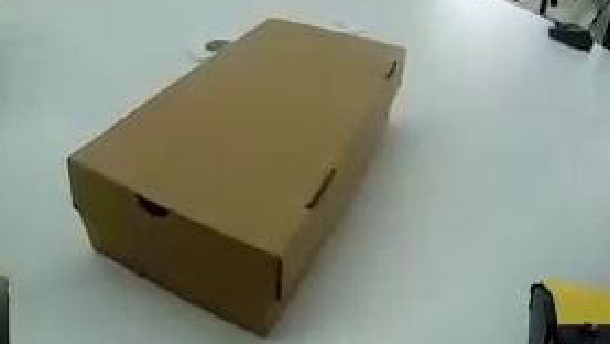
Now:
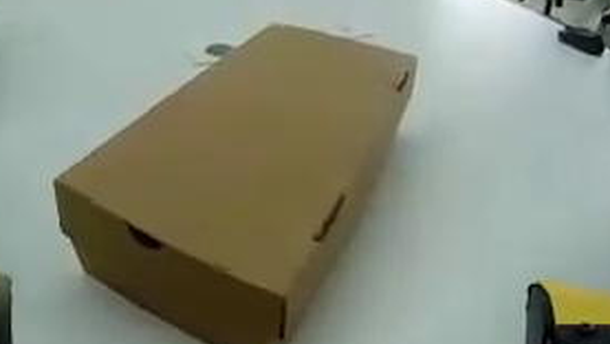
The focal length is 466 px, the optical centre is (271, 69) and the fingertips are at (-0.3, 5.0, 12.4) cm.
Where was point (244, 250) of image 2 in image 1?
[243, 216]
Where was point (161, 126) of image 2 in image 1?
[163, 112]
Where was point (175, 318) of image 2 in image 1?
[176, 287]
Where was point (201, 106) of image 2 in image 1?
[199, 96]
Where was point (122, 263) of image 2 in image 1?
[129, 234]
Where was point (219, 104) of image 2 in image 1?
[216, 93]
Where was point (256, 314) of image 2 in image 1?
[254, 277]
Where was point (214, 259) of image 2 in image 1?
[215, 222]
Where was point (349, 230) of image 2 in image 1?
[341, 206]
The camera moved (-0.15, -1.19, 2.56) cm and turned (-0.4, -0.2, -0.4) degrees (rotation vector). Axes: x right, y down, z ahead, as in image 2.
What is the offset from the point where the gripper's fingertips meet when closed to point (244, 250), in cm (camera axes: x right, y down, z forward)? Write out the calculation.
Same point in image 1: (243, 216)
Lens distortion: too large to triangulate
Depth by eye: about 21.9 cm
Right of the camera: about -1.3 cm
Down from the camera: about 9.0 cm
From the fingertips = (right, down, depth) - fingertips = (-1.3, 9.0, 21.9) - (-0.3, 5.0, 12.4) = (-1.0, 4.0, 9.5) cm
Between the fingers? no
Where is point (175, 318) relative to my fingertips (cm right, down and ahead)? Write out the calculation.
Same point in image 1: (176, 287)
Lens distortion: too large to triangulate
Depth by eye: about 25.9 cm
Right of the camera: about -6.1 cm
Down from the camera: about 15.7 cm
From the fingertips = (right, down, depth) - fingertips = (-6.1, 15.7, 25.9) - (-0.3, 5.0, 12.4) = (-5.8, 10.7, 13.5) cm
Between the fingers? no
